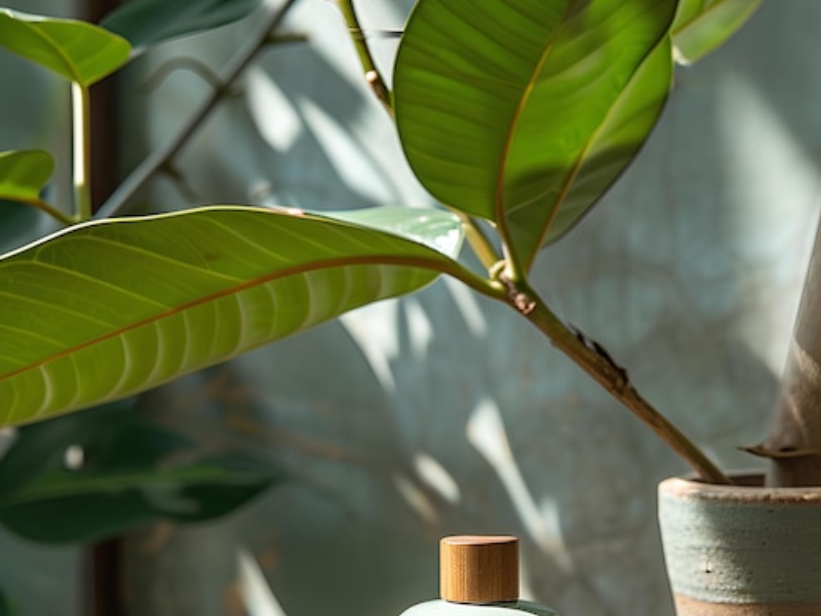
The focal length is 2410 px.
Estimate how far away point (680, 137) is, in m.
1.329
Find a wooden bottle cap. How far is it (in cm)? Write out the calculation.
Pixel: (478, 568)
Edge pixels: (442, 568), (517, 570)
Size in pixels = sqrt((517 - 442)**2 + (570 - 568)**2) = 75 px
Actual size ~ 3.0 cm
Distance from the camera = focal length * actual size / size in pixels = 2410 * 3.0 / 75 = 96.4 cm
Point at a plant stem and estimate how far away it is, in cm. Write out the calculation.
Pixel: (608, 377)
Edge pixels: (502, 278), (728, 483)
Size in pixels = sqrt((728 - 502)**2 + (483 - 278)**2) = 305 px
Actual size ~ 13.1 cm
Distance from the camera = focal length * actual size / size in pixels = 2410 * 13.1 / 305 = 103.5 cm
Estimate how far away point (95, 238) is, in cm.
95.2
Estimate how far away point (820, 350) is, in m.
1.075
